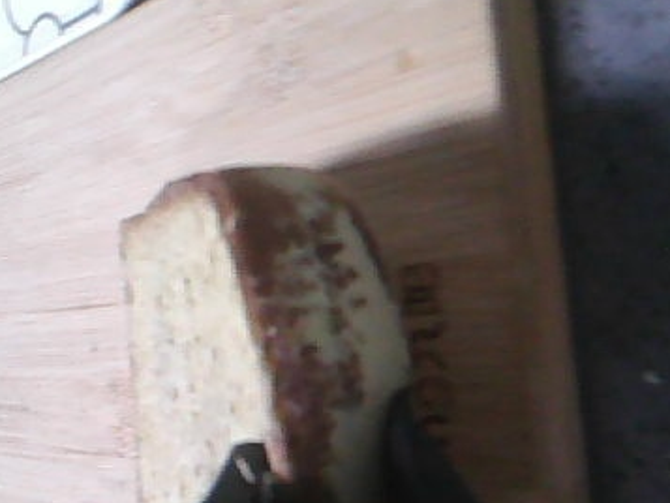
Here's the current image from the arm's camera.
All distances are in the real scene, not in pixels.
- Find the distance between the spot at pixel (543,252) and the spot at pixel (102,488).
- 16.6cm
- Find the real distance, not the image one, between the spot at pixel (231,488) and the spot at pixel (344,109).
- Roughly 12.0cm.
- Need the farther of the spot at pixel (102,488) and the spot at pixel (274,274) from the camera.
- The spot at pixel (102,488) is the more distant one.
- At what distance from the camera does the spot at pixel (543,252) appear?
- The depth is 17.3cm.
- How far into the scene is the spot at pixel (115,492), counting from the camera?
- It's about 27.1cm away.
- So how far away from us is the spot at pixel (231,488) in this picture?
- About 9.8cm.
- The spot at pixel (276,36) is how far from the camera?
- Estimated at 22.0cm.
